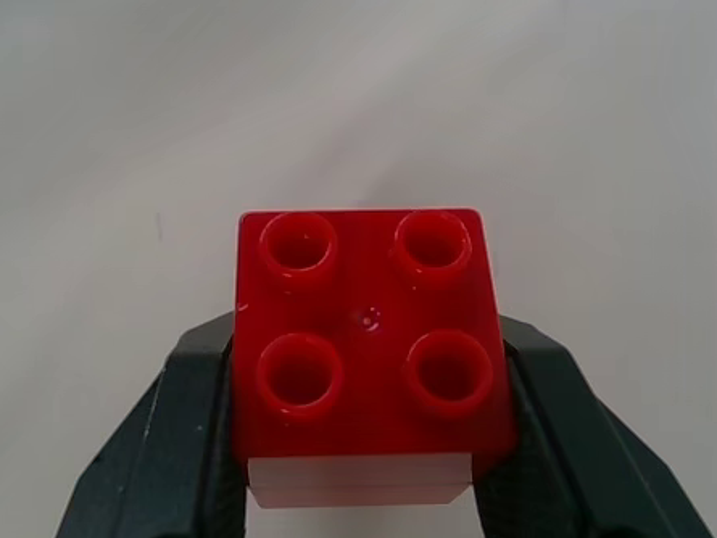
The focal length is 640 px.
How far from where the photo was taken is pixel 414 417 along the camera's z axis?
0.234ft

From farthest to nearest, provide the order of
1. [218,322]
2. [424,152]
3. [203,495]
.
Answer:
[424,152] > [218,322] > [203,495]

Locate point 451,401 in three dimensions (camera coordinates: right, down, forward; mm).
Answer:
(10, 14, 70)

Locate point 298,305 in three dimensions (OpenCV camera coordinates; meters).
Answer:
(-0.007, 0.004, 0.077)

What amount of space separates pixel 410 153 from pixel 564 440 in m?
0.10

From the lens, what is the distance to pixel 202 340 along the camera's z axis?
0.08 m

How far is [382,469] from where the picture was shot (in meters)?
0.07

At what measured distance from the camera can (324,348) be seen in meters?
0.07

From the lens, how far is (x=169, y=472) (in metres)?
0.06

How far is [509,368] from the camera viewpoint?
0.247 ft

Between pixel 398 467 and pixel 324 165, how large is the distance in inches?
3.70

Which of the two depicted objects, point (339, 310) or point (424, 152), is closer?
point (339, 310)

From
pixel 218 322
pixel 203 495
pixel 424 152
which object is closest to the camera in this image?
pixel 203 495

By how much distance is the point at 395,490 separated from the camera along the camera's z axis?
8.5 cm

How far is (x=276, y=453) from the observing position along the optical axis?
7.0cm

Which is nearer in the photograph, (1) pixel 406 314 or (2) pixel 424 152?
(1) pixel 406 314

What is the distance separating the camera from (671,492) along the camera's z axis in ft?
0.20

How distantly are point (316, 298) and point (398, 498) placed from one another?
32 mm

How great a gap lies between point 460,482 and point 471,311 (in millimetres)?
23

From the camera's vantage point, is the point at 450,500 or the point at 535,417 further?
the point at 450,500

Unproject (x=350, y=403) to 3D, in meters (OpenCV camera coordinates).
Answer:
(-0.001, 0.015, 0.072)

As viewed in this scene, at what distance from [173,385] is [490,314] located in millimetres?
38

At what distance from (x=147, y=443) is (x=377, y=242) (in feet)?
0.12
